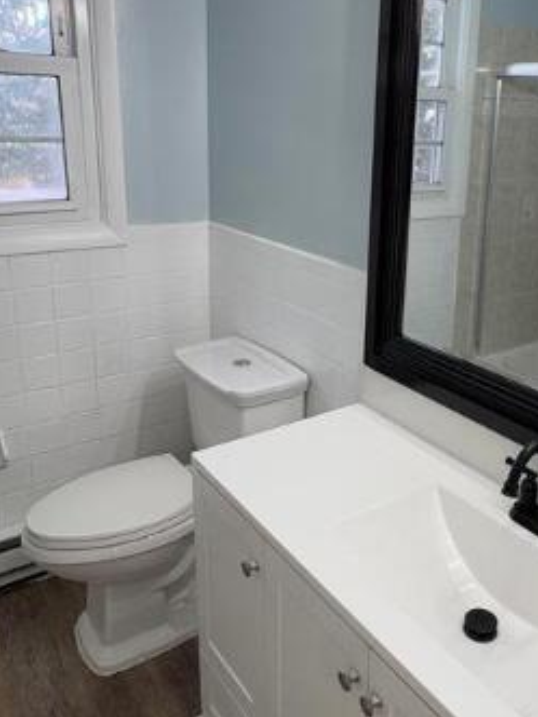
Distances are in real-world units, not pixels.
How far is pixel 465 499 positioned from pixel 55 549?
1.03 m

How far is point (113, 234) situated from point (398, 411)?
1.09 m

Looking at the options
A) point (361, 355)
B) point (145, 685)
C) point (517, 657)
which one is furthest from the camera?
point (145, 685)

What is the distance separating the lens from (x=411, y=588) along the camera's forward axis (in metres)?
1.13

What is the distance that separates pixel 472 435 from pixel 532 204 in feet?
1.54

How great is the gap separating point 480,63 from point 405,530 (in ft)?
2.95

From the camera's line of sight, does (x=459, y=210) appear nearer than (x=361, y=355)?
Yes

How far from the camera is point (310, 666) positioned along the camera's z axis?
3.65ft

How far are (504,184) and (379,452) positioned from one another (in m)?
0.60

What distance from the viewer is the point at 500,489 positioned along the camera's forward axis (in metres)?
1.23

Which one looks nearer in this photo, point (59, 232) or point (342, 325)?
point (342, 325)

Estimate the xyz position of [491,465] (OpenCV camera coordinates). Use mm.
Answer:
(444, 205, 1255)

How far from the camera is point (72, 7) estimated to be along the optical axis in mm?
1859

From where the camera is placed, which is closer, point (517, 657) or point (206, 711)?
point (517, 657)

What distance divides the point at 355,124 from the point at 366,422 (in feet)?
2.24

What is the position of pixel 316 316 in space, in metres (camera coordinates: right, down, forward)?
(0.14, -0.12, 1.70)

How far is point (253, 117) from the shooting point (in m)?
1.82

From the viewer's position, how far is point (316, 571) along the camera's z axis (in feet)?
3.39

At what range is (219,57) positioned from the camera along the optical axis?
6.35 feet

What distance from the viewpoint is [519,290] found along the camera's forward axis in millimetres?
1214

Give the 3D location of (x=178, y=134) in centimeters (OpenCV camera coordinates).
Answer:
(-27, -71, 206)

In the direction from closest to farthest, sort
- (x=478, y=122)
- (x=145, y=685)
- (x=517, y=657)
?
(x=517, y=657)
(x=478, y=122)
(x=145, y=685)

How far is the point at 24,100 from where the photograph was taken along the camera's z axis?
1912mm
